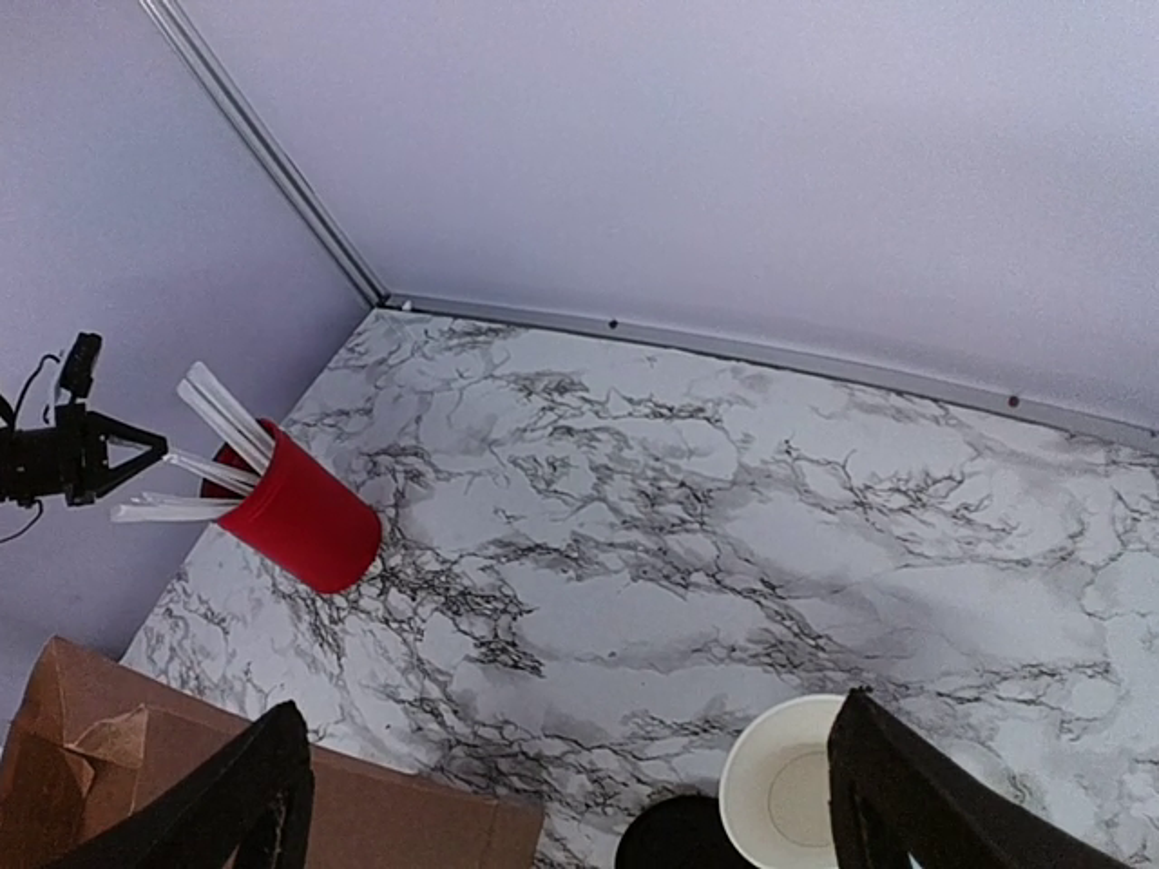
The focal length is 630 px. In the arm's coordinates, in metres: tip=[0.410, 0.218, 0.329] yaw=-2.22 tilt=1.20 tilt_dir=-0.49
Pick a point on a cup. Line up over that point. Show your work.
Cup: at (774, 779)
Going straight down, the gripper lands at: (738, 822)
Gap right in the image ≈ 0.017 m
Gap up in the image ≈ 0.020 m
Image right, in the arm's axes = (cos(yaw), sin(yaw)) = (cos(-2.22), sin(-2.22)) = (-0.605, -0.797)
Image up, in the arm's axes = (-sin(yaw), cos(yaw)) = (0.797, -0.605)
Move = gap right × image right + gap up × image up = 0.017 × (-0.605, -0.797) + 0.020 × (0.797, -0.605) = (0.006, -0.026) m
Goal = tip + move = (0.410, 0.218) + (0.006, -0.026) = (0.416, 0.192) m
Length of the move = √(0.006² + (-0.026)²) = 0.027 m
Lined up to begin with (within 0.02 m)? 0.027 ≥ 0.02, so no
